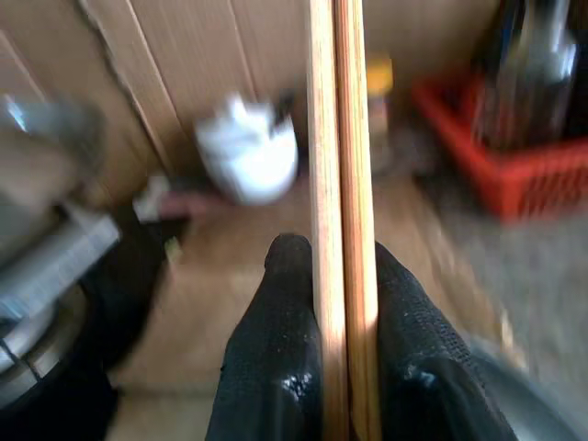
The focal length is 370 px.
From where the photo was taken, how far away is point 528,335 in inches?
10.60

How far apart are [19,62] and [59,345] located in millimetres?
356

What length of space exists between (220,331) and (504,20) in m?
0.359

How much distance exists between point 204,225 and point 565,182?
0.361m

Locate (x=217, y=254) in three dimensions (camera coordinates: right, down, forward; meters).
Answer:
(-0.079, 0.040, 0.395)

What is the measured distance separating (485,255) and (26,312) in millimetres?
337

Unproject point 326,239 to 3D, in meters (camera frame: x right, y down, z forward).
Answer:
(0.006, 0.004, 0.068)

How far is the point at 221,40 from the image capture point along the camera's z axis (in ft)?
1.463

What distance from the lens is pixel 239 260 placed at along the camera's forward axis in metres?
0.380

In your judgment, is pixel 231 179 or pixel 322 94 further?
pixel 231 179

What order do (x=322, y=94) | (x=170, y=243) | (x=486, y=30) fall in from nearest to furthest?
(x=322, y=94) → (x=486, y=30) → (x=170, y=243)

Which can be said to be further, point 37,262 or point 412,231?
point 412,231

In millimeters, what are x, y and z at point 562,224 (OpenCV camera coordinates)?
(249, 8, 343)

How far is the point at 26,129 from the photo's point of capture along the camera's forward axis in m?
0.320

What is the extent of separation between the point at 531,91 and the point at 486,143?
0.065 m

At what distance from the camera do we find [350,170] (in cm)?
7.4

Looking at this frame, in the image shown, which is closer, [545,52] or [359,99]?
[359,99]

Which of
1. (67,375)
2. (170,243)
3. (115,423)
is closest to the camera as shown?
(115,423)

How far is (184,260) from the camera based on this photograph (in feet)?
1.281

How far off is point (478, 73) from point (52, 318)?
1.568 feet

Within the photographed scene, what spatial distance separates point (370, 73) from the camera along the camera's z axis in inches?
15.85

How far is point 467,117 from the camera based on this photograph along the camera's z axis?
406 mm

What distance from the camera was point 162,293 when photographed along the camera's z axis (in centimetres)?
35.2
